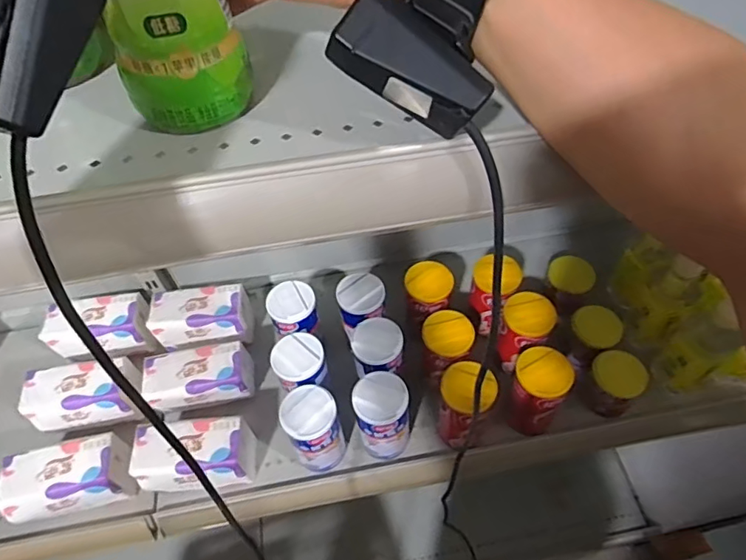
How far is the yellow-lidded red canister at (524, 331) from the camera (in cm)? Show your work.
Opposite edges: (511, 296), (511, 371)
Physical span ≈ 10.4 cm
Span in the image = 371 - 296 = 75 px
Focal length ≈ 510 px
Distance from the camera = focal length * physical span / span in the image = 510 * 10.4 / 75 = 70.7 cm
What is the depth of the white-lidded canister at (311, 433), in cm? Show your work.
Opposite edges: (294, 388), (333, 467)
Physical span ≈ 11.0 cm
Span in the image = sqrt((333 - 294)^2 + (467 - 388)^2) = 88 px
Distance from the camera = focal length * physical span / span in the image = 510 * 11.0 / 88 = 63.8 cm
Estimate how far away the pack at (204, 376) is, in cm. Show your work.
Opposite edges: (141, 387), (254, 367)
Physical span ≈ 15.9 cm
Span in the image = sqrt((254 - 141)^2 + (387 - 367)^2) = 115 px
Distance from the camera = focal length * physical span / span in the image = 510 * 15.9 / 115 = 70.5 cm
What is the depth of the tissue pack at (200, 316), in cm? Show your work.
Opposite edges: (146, 322), (252, 311)
Physical span ≈ 16.1 cm
Span in the image = sqrt((252 - 146)^2 + (322 - 311)^2) = 107 px
Distance from the camera = focal length * physical span / span in the image = 510 * 16.1 / 107 = 76.7 cm
